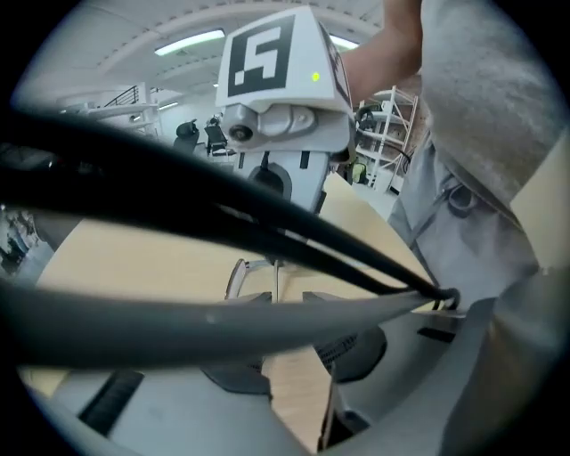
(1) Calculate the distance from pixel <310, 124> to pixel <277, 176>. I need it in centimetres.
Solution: 5.4 centimetres
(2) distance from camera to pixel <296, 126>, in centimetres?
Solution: 9.1 centimetres
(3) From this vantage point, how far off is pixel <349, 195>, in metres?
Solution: 0.330 metres
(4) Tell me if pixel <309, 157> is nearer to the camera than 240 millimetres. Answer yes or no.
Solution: Yes
